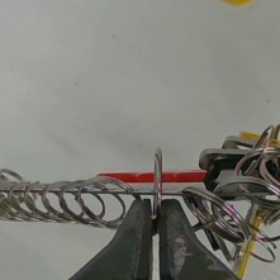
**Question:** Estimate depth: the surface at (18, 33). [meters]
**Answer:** 0.331

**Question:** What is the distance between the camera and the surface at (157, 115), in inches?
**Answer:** 12.3

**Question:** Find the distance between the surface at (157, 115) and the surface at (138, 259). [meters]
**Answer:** 0.219

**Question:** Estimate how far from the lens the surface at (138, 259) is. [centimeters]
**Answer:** 9.6

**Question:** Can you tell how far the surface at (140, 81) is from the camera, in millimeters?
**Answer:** 315

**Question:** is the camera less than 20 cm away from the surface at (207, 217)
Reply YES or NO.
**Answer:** YES.

